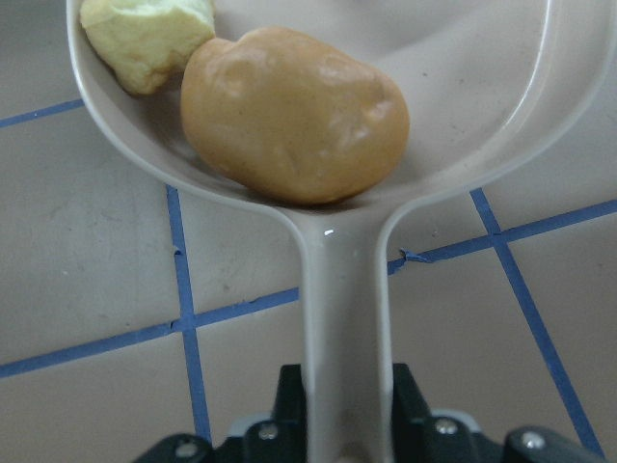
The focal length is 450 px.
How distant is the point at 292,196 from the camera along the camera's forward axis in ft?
0.639

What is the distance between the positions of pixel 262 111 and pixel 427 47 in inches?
3.53

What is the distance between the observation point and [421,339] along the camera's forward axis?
1.046 ft

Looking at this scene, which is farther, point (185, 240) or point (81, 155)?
point (81, 155)

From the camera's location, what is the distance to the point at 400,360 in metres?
0.314

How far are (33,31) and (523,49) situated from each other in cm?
52.4

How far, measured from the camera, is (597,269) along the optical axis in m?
0.327

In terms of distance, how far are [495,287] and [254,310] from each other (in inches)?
7.03

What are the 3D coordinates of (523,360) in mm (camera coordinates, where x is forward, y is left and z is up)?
(306, -146, -88)

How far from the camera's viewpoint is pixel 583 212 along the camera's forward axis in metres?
0.346

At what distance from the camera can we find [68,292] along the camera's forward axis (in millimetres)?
360

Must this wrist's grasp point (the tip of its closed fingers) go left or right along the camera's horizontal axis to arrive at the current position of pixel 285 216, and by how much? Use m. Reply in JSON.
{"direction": "left", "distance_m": 0.021}

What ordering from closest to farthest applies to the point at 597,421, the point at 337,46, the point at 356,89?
the point at 356,89, the point at 337,46, the point at 597,421

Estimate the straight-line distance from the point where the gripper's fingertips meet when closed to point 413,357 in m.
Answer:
0.168

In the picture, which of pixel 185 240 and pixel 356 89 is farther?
pixel 185 240

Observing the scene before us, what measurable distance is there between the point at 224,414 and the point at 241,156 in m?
0.196

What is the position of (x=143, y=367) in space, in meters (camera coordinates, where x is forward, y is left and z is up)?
(0.329, 0.123, -0.099)

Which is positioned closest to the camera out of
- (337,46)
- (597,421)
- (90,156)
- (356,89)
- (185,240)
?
(356,89)

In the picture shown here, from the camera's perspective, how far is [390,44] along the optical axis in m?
0.220

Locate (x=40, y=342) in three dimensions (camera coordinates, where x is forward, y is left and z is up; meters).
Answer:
(0.344, 0.208, -0.086)

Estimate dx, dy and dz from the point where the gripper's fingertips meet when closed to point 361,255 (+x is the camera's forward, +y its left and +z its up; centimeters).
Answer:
(0.0, -0.6, 4.9)

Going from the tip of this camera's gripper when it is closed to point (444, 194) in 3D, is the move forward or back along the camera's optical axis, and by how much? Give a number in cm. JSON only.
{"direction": "forward", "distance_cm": 2.7}

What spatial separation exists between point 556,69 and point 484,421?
217 mm

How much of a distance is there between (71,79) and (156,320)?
0.941 feet

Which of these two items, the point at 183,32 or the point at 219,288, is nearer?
the point at 183,32

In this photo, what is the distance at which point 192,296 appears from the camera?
1.145 ft

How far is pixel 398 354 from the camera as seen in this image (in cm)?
31.6
